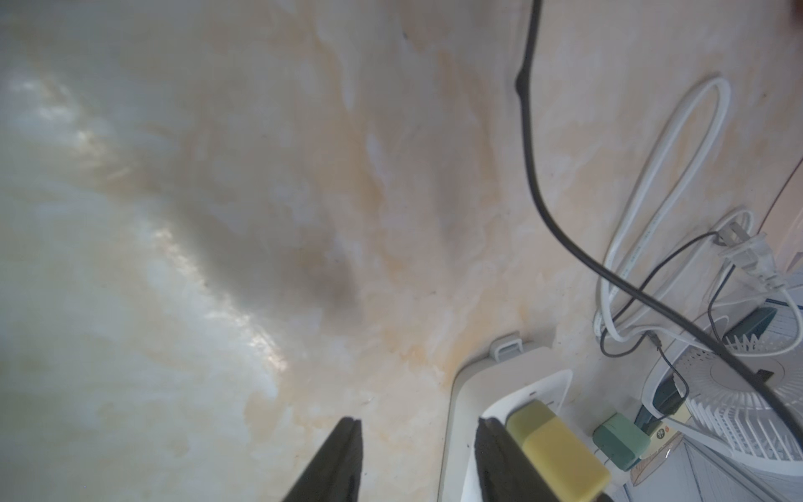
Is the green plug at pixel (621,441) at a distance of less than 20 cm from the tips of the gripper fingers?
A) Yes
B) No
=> B
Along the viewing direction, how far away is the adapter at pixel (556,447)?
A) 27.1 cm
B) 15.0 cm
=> B
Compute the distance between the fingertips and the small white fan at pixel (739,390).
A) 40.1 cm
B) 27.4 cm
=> A
